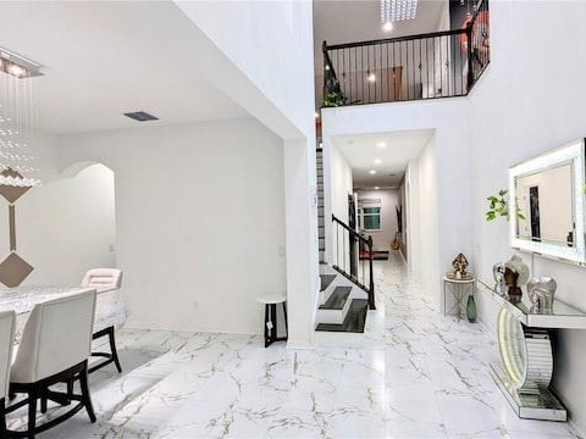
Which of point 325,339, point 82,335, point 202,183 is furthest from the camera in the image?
point 202,183

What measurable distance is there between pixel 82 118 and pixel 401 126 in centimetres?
435

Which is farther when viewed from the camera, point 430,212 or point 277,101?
point 430,212

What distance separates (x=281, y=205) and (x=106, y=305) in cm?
219

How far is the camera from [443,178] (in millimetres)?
4517

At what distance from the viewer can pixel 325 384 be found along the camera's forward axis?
2.90 meters

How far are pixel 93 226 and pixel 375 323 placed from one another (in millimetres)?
4921

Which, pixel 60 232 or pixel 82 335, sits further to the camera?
pixel 60 232

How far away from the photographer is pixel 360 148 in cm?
575

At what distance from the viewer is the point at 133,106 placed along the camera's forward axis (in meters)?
3.95

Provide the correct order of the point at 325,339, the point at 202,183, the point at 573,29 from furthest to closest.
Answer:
the point at 202,183, the point at 325,339, the point at 573,29

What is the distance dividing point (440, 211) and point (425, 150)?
1712 millimetres

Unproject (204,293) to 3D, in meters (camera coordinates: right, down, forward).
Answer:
(-1.21, 1.03, 4.61)

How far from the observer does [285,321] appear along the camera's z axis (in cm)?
426

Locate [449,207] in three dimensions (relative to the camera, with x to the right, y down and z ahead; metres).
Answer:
(2.34, -0.17, 4.50)

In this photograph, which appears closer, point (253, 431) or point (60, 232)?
point (253, 431)

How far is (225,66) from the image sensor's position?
1.90 meters

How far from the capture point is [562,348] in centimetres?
223

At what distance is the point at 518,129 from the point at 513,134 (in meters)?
0.12

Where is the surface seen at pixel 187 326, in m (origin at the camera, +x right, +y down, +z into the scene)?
(-1.46, 1.51, 4.67)

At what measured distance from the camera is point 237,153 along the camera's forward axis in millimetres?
4444

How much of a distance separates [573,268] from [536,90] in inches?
57.7

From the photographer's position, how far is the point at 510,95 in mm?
2930
